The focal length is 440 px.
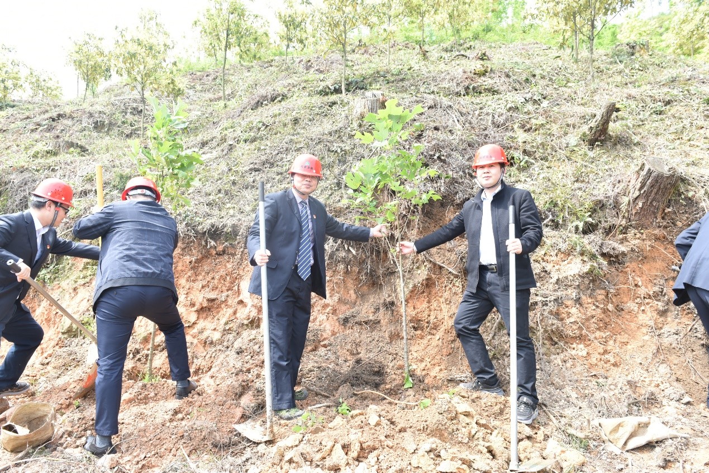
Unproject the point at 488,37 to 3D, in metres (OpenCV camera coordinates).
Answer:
(5.57, -8.29, 18.23)

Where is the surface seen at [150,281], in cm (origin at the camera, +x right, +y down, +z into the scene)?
(-164, 36, 352)

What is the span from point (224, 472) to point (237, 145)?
5.93 m

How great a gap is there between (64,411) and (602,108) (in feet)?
24.0

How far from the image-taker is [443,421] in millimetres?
3266

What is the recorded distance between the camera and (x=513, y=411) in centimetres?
297

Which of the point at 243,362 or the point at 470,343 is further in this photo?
the point at 243,362

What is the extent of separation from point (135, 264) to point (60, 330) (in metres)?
3.47

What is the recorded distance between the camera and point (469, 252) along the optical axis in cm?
397

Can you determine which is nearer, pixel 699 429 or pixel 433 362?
pixel 699 429

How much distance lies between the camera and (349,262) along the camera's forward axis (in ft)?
17.5

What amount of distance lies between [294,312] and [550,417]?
7.69 feet

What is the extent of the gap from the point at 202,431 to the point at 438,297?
2.79 m

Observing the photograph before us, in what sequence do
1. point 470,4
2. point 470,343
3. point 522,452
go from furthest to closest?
1. point 470,4
2. point 470,343
3. point 522,452

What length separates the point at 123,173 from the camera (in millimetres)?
7480

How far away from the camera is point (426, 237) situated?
4.30 m

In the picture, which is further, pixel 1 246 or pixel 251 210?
pixel 251 210

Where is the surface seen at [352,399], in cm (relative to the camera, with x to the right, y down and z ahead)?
(-2, 153, 409)

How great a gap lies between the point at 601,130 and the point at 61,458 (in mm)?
7146

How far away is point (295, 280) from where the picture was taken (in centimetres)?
383

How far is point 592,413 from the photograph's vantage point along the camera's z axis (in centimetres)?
371

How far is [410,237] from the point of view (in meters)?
5.35

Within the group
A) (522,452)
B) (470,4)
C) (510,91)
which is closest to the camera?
(522,452)
